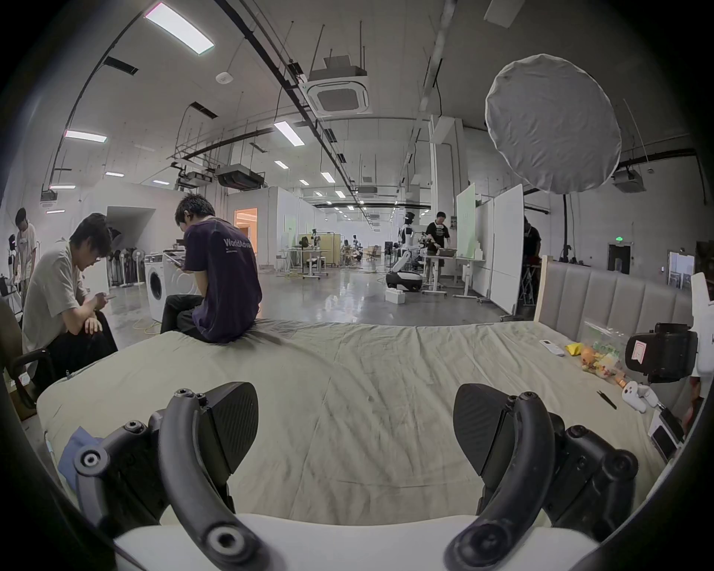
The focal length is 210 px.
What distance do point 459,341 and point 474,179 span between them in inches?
262.22

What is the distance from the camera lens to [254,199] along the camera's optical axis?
21.154ft

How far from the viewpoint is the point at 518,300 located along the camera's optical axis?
2.253 metres

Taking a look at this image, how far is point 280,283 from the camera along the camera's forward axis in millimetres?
4914

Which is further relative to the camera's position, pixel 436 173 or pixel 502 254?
pixel 436 173

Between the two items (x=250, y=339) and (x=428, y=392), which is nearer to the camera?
(x=428, y=392)

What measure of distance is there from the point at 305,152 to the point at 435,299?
20.597ft

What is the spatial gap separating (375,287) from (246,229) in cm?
523.4

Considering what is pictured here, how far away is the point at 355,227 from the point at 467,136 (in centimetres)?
496.8

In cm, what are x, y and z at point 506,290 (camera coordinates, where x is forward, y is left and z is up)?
(255.9, -213.3, -5.4)

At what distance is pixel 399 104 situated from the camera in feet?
13.560

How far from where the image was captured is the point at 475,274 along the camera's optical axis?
3858 millimetres

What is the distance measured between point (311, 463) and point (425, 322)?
7.535 feet

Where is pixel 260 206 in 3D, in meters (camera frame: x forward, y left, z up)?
(6.479, 3.344, 2.750)

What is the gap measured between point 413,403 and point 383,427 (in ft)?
0.362

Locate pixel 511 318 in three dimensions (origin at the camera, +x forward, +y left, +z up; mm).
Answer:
(2310, -2032, -419)

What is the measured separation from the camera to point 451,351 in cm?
70.8

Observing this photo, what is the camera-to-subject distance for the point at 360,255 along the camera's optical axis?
6962mm

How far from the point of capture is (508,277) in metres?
2.486

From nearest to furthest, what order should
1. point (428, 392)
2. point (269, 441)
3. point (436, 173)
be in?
point (269, 441), point (428, 392), point (436, 173)

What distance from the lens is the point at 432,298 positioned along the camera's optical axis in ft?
11.780

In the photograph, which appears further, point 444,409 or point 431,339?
point 431,339

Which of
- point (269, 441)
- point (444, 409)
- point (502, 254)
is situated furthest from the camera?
point (502, 254)
